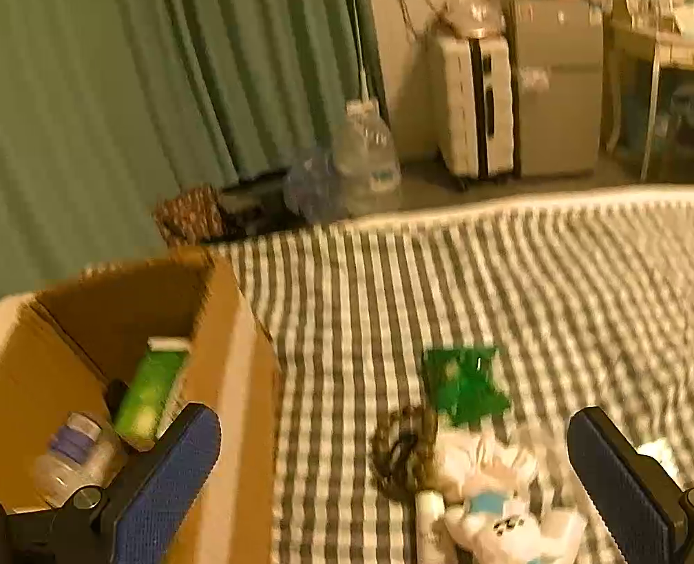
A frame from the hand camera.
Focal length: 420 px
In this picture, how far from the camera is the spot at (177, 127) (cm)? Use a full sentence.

The range from the camera to the spot at (177, 127) is 175.1 centimeters.

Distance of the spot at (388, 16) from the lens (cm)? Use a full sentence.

Along the camera's viewing axis, the spot at (388, 16) is 162.5 centimeters out.

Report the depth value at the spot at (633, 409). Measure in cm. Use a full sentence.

The spot at (633, 409) sits 27.6 centimeters from the camera.

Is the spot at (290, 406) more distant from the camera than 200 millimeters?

yes

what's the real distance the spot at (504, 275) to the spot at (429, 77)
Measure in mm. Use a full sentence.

The distance of the spot at (504, 275) from the spot at (429, 77) is about 1616 millimeters.

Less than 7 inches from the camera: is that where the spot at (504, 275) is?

no

